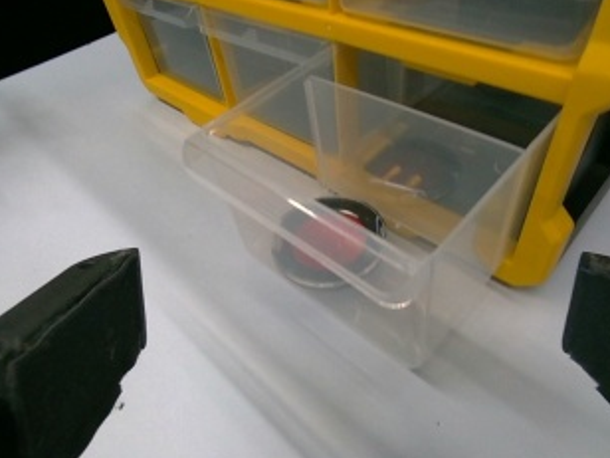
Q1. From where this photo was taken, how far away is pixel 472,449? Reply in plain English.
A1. In this image, the depth of pixel 472,449 is roughly 178 mm.

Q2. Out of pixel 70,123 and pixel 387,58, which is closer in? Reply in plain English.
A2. Of pixel 70,123 and pixel 387,58, the lower depth value goes to pixel 387,58.

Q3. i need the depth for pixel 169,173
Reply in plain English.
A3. Pixel 169,173 appears at a camera distance of 344 mm.

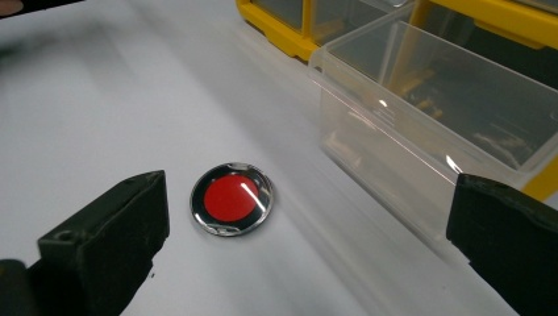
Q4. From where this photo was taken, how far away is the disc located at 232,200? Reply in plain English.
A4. In this image, the depth of the disc located at 232,200 is roughly 212 mm.

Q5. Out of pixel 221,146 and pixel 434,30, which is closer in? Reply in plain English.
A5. Of pixel 221,146 and pixel 434,30, the lower depth value goes to pixel 434,30.

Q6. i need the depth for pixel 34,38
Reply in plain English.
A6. Pixel 34,38 appears at a camera distance of 392 mm.

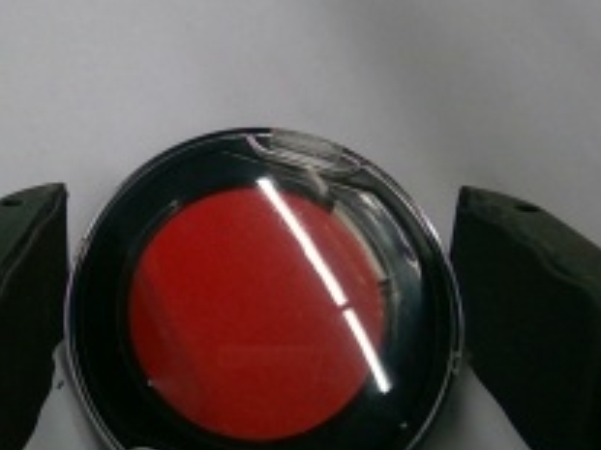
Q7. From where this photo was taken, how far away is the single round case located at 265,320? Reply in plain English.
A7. In this image, the depth of the single round case located at 265,320 is roughly 101 mm.

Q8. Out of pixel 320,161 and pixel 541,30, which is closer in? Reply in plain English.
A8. Of pixel 320,161 and pixel 541,30, the lower depth value goes to pixel 320,161.

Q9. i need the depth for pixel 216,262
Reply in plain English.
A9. Pixel 216,262 appears at a camera distance of 103 mm.

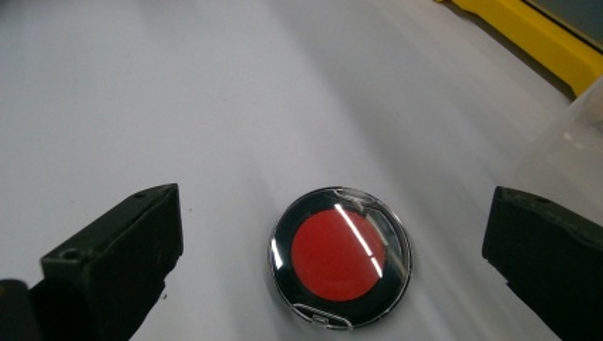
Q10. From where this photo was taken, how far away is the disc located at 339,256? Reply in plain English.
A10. In this image, the depth of the disc located at 339,256 is roughly 134 mm.

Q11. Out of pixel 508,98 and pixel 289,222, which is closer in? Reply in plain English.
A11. Of pixel 508,98 and pixel 289,222, the lower depth value goes to pixel 289,222.

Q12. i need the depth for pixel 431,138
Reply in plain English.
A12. Pixel 431,138 appears at a camera distance of 169 mm.

